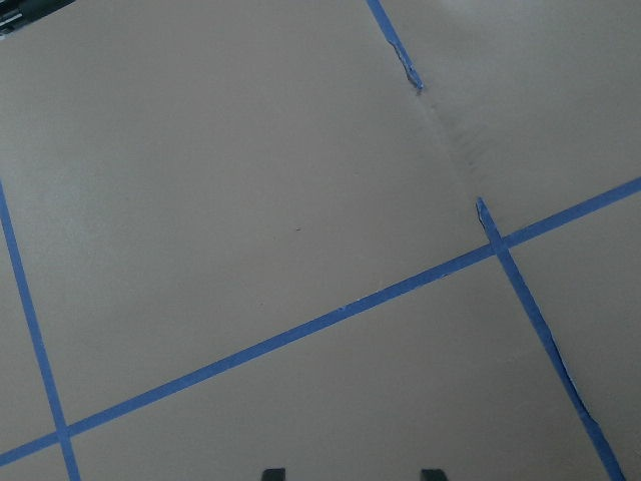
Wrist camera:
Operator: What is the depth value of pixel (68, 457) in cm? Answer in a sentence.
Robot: The depth at pixel (68, 457) is 40.3 cm.
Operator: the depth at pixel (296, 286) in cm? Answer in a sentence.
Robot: Judging by eye, pixel (296, 286) is 39.4 cm from the camera.
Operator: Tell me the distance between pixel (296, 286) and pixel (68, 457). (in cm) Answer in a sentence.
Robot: The distance of pixel (296, 286) from pixel (68, 457) is about 24.9 cm.
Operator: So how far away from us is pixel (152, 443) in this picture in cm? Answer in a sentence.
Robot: The distance from the camera to pixel (152, 443) comes out to 39.3 cm.
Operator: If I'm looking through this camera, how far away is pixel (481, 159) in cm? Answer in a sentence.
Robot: The distance between the lens and pixel (481, 159) is 38.5 cm.
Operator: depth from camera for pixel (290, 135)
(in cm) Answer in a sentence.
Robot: The camera sees pixel (290, 135) at a depth of 41.7 cm.
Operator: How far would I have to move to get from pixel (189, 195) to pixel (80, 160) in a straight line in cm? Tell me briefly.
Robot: Straight-line distance, pixel (189, 195) to pixel (80, 160): 12.1 cm.
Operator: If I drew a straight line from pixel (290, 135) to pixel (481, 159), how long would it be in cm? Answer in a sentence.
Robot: The direct distance between pixel (290, 135) and pixel (481, 159) works out to 16.5 cm.
